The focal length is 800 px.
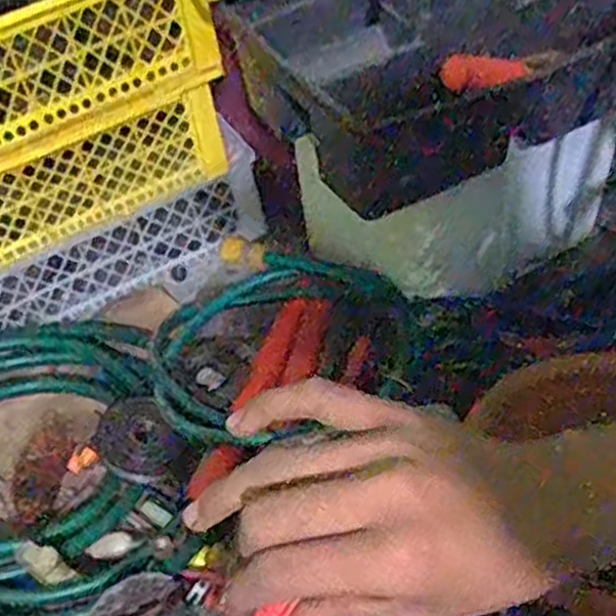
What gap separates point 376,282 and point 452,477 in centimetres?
68.9

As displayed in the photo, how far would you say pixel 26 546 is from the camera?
749mm

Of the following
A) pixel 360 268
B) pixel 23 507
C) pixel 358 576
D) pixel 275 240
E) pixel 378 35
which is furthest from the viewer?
pixel 275 240

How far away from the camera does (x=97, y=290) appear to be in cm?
107.3

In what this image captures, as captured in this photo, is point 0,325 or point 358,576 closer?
point 358,576

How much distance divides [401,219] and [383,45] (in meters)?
0.174

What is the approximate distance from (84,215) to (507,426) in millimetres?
575

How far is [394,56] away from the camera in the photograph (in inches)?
31.15

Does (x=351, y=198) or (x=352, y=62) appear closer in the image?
(x=352, y=62)

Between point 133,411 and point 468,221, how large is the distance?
1.368ft

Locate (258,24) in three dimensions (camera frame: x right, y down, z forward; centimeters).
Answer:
(-4.5, -26.1, 80.5)

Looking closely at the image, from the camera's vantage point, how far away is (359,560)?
26.5 cm

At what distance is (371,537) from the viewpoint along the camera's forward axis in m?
0.266

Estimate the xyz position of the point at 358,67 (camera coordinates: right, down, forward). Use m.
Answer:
(0.050, -0.221, 0.793)

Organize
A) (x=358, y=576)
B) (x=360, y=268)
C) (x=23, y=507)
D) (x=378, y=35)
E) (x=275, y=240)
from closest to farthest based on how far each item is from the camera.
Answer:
(x=358, y=576), (x=378, y=35), (x=23, y=507), (x=360, y=268), (x=275, y=240)

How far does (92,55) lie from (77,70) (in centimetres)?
2.2

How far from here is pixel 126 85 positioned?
3.015 feet

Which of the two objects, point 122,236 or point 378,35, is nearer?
point 378,35

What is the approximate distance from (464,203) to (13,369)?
1.874 ft

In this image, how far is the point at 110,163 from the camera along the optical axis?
3.165 ft

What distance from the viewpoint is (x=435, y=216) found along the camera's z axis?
861 mm

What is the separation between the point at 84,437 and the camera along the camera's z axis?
92.8cm

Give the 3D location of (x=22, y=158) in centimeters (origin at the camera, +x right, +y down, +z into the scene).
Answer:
(-30.5, -15.4, 90.8)
